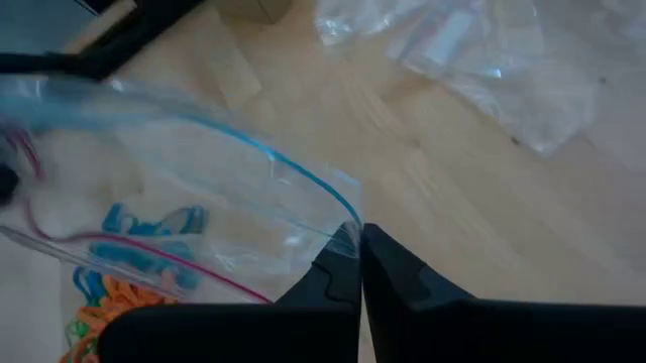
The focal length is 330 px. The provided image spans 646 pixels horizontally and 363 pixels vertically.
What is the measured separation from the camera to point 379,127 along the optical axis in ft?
0.905

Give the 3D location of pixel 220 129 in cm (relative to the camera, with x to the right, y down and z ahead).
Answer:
(-11.1, -5.6, 34.5)

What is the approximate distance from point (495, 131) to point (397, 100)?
0.082 meters

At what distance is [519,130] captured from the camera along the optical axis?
231 mm

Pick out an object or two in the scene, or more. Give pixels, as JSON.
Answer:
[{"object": "bands", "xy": [120, 263]}]

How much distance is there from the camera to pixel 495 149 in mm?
233

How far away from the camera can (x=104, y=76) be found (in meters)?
0.480

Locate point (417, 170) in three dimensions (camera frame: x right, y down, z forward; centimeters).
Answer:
(6.9, -0.9, 24.9)

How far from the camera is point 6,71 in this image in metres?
0.428

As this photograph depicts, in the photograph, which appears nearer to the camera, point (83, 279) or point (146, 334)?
point (146, 334)

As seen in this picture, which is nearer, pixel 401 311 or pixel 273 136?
pixel 401 311

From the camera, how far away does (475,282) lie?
20.6 cm

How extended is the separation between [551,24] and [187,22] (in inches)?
17.10

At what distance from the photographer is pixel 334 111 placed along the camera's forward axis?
0.300 m

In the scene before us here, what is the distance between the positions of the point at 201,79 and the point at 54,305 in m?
0.293

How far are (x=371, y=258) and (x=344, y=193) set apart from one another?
0.607 feet

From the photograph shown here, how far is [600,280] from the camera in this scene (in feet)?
0.602

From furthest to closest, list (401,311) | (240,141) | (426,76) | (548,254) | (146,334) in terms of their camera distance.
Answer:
(240,141)
(426,76)
(548,254)
(401,311)
(146,334)
